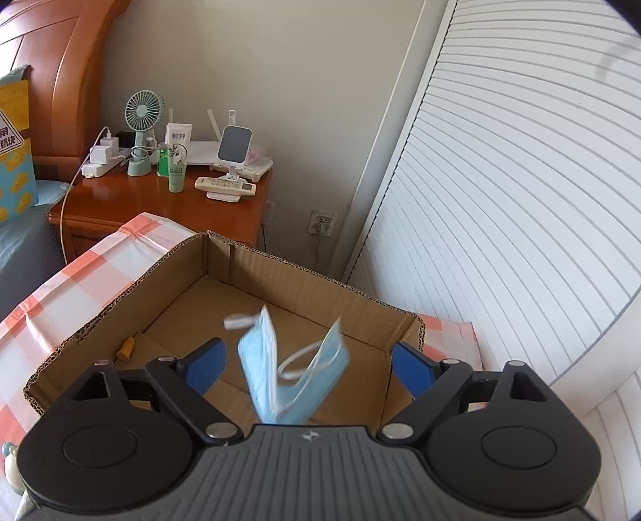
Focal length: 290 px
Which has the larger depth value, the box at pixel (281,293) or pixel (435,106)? pixel (435,106)
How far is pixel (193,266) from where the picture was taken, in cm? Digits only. 31.1
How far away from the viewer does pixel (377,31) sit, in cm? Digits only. 58.9
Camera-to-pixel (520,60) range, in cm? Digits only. 30.1
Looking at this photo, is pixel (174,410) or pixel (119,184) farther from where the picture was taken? pixel (119,184)
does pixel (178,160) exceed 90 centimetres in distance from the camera Nope
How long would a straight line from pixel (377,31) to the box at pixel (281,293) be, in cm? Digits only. 75.8
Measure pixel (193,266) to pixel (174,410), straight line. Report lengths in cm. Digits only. 27.2
